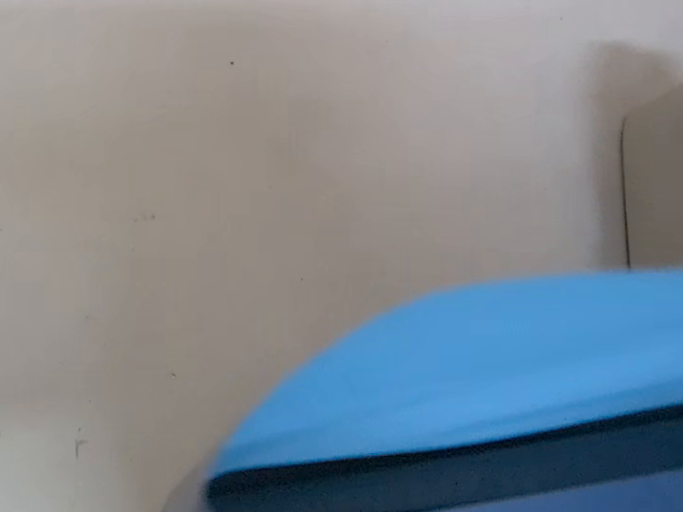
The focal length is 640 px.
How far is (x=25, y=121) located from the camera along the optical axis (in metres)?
0.238

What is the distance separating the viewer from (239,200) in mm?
262

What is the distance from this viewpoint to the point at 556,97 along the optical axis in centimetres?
34.1

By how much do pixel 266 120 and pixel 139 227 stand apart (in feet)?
0.243

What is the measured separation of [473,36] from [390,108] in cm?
6.3

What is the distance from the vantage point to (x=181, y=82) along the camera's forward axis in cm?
27.0

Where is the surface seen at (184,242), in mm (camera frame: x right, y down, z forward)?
(-64, -5, 248)

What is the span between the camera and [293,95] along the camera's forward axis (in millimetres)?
288

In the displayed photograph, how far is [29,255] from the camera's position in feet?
0.731

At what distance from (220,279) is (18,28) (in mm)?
134

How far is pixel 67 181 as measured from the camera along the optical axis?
0.237 meters

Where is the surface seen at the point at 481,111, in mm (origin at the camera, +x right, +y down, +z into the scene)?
(61, -63, 322)

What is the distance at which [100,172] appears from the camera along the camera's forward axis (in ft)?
0.798

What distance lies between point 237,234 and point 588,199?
0.168 m

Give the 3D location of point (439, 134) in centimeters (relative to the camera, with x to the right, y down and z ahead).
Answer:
(4.0, -5.2, 30.9)

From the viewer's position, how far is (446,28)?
33.1 centimetres

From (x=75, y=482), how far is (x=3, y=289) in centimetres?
7.2
